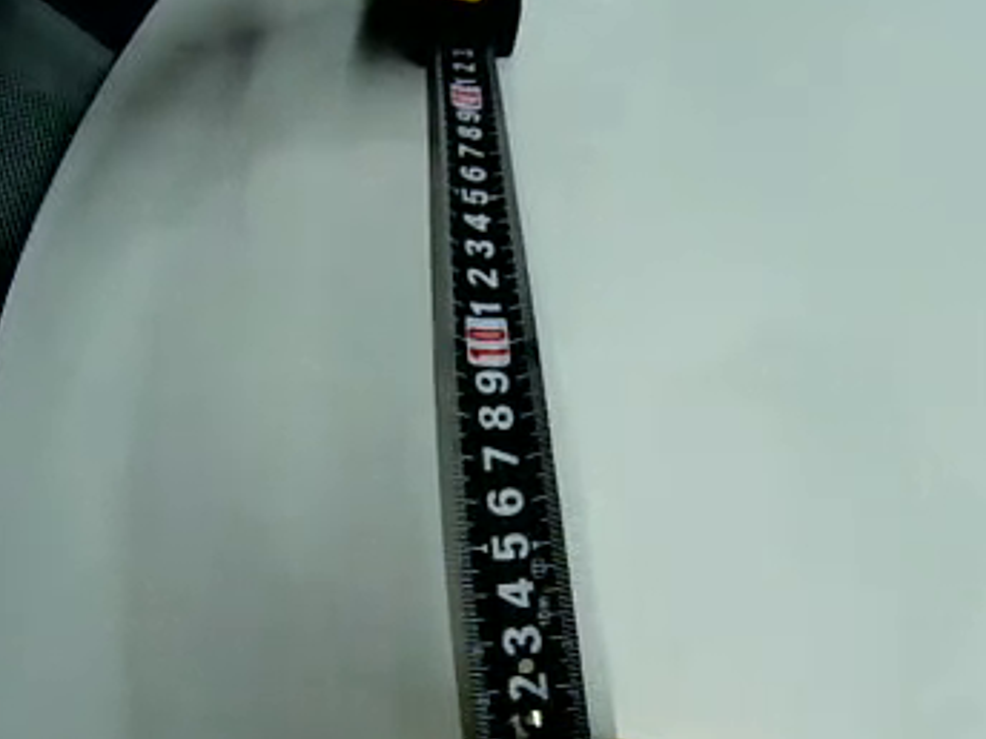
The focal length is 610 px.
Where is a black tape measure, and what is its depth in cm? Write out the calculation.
Location: (505, 534)
Edges: (446, 426), (546, 414)
Apparent size = sqrt((546 - 446)**2 + (426 - 414)**2) = 101 px
Actual size ~ 2.2 cm
Depth = focal length * actual size / apparent size = 610 * 2.2 / 101 = 13.3 cm
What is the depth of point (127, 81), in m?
0.206
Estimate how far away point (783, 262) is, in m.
0.167
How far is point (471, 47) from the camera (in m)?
0.183
